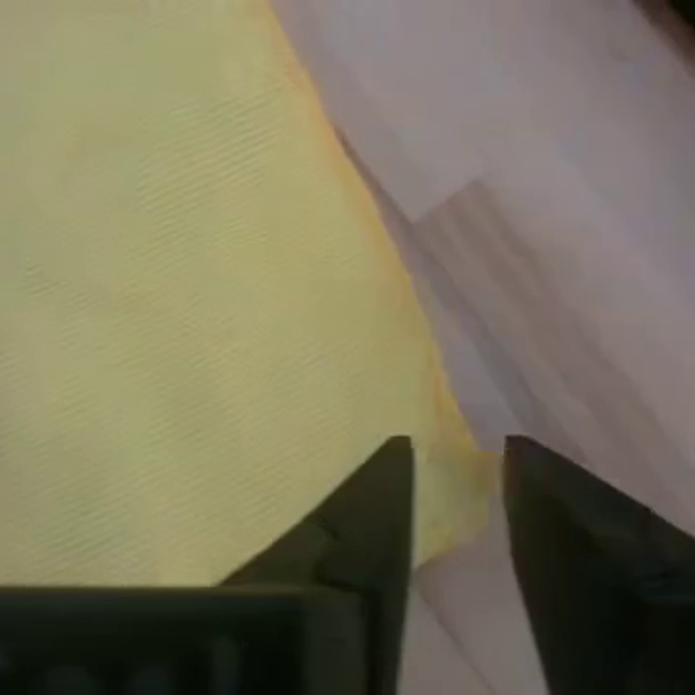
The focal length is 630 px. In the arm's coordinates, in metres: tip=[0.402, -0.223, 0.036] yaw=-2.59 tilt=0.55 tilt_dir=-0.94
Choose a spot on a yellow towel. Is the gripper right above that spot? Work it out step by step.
Yellow towel: pixel (107, 334)
Spot straight below the gripper: (450, 461)
Error right in the picture: about -0.082 m
Error up in the picture: about 0.029 m
Picture right, in the arm's axes = (cos(yaw), sin(yaw)) = (cos(-2.59), sin(-2.59)) = (-0.852, -0.524)
Picture up, in the arm's axes = (-sin(yaw), cos(yaw)) = (0.524, -0.852)
Move = error right * picture right + error up * picture up = -0.082 * (-0.852, -0.524) + 0.029 * (0.524, -0.852) = (0.085, 0.018) m
Target = tip + move = (0.402, -0.223) + (0.085, 0.018) = (0.487, -0.205) m
Distance to move = sqrt(0.085^2 + 0.018^2) = 0.087 m
Lined up (within 0.02 m)? 0.087 >= 0.02, so no
